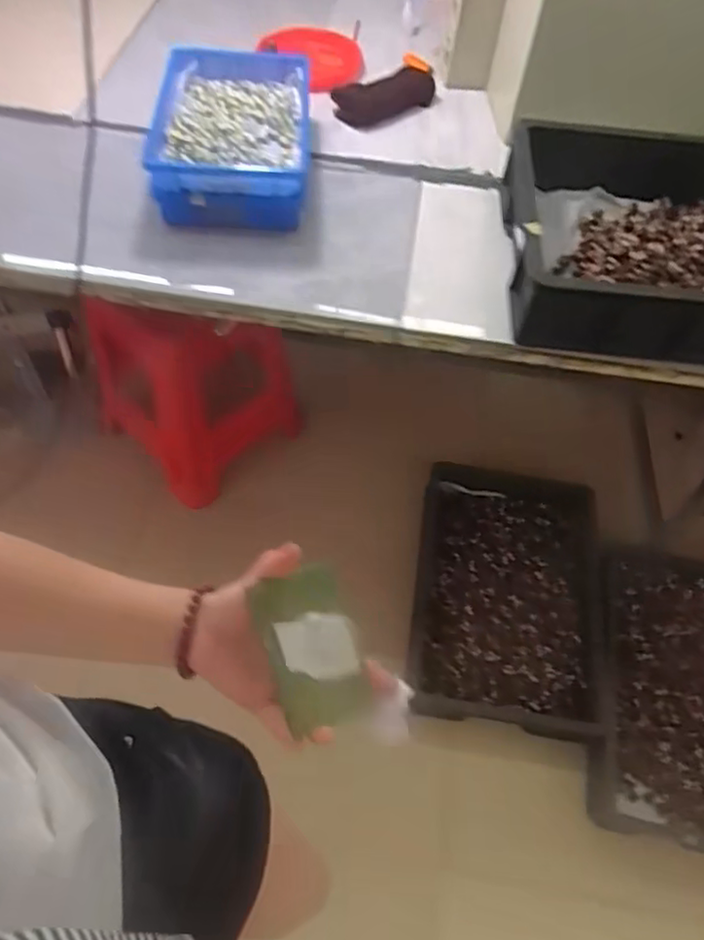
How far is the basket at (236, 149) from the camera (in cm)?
103.2
